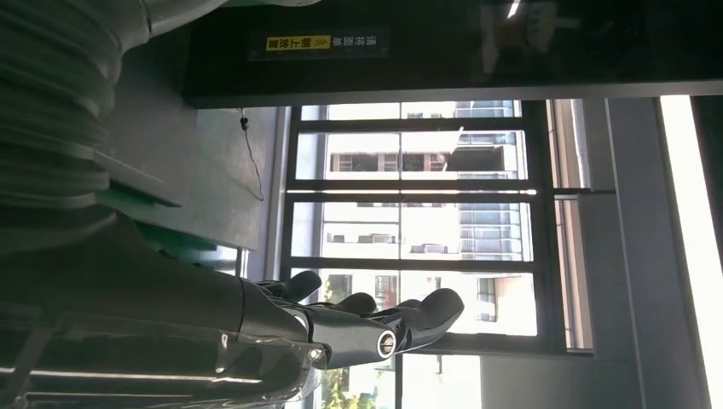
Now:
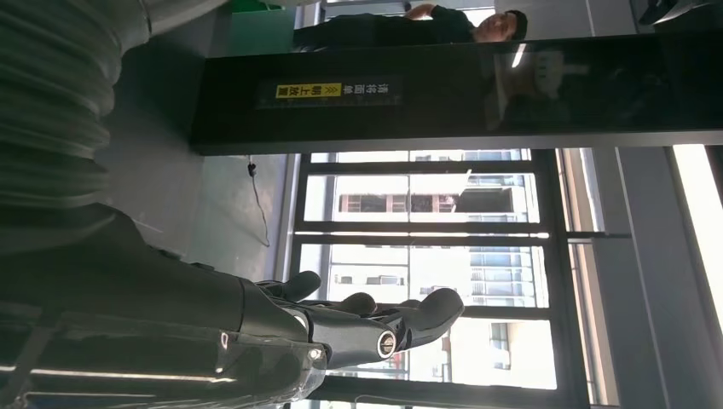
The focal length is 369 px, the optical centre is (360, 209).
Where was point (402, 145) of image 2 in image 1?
[395, 96]
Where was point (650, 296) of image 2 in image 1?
[629, 249]
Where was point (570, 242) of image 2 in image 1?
[557, 198]
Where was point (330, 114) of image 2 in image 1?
[320, 66]
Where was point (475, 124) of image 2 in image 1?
[460, 76]
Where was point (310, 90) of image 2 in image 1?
[300, 42]
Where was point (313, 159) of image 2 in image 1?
[303, 117]
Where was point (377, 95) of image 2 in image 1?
[365, 48]
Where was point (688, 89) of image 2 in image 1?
[663, 41]
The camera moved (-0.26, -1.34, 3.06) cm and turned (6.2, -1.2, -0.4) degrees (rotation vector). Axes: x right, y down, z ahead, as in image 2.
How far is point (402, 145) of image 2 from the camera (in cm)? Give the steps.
Same point in image 1: (395, 96)
Lens distortion: small
With the camera's turn undone = (395, 96) rotated by (-6.2, 1.2, 0.4) degrees = (402, 139)
Parallax in y = 139 − 145 = -6 px, too small to triangulate
Depth by eye ≈ 48.0 cm
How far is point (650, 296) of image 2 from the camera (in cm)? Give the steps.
Same point in image 1: (629, 249)
Lens distortion: small
With the camera's turn undone = (629, 249) rotated by (-6.2, 1.2, 0.4) degrees = (646, 293)
Parallax in x = 646 − 650 = -4 px, too small to triangulate
Depth by eye ≈ 202.5 cm
